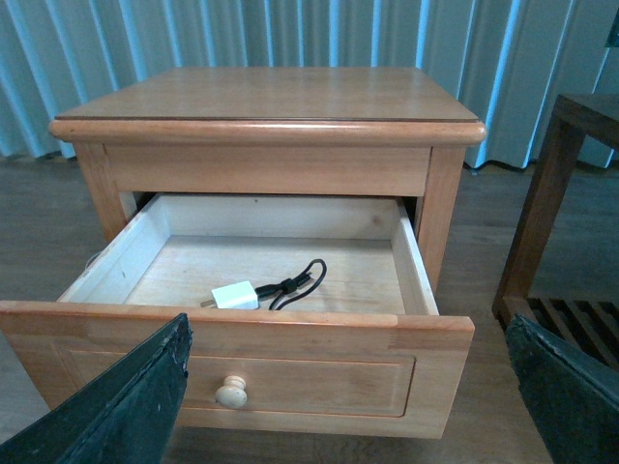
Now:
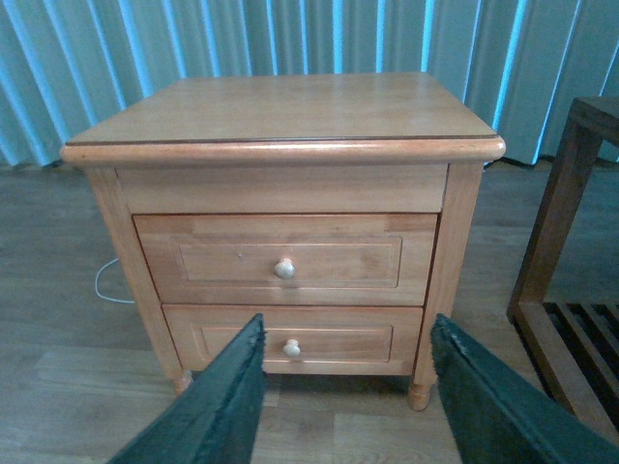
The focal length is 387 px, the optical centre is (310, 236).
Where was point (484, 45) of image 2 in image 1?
[477, 49]
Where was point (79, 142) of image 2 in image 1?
[68, 116]
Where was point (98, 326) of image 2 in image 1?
hidden
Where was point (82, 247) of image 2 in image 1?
[73, 237]
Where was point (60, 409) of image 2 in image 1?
hidden
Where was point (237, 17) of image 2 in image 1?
[235, 14]
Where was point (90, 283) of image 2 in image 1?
[79, 271]
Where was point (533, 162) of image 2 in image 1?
[523, 166]
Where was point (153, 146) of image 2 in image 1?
[142, 122]
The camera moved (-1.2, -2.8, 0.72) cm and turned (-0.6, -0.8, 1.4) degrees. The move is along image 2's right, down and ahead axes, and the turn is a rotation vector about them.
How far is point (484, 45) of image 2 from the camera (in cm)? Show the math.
In image 1: (477, 49)
Lens distortion: small
Without the rotation = (477, 49) rotated by (0.6, 0.8, -1.4) degrees = (480, 39)
Parallax in y = 39 - 45 = -6 px, too small to triangulate
Depth by eye ≈ 135.2 cm
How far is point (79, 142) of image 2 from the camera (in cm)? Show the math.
In image 1: (68, 116)
Lens distortion: small
Without the rotation = (68, 116) rotated by (0.6, 0.8, -1.4) degrees = (72, 118)
Parallax in y = 118 - 142 = -24 px
Pixels from centre = 118 - 236 = -118 px
Depth = (focal length × move down - pixels from centre × move ahead) / parallax = (387 × (-2.8) - (-118) × 0.72) / (-24) = (-1083.6 - (-84.96)) / (-24) = -998.64 / (-24) = 41.6 cm
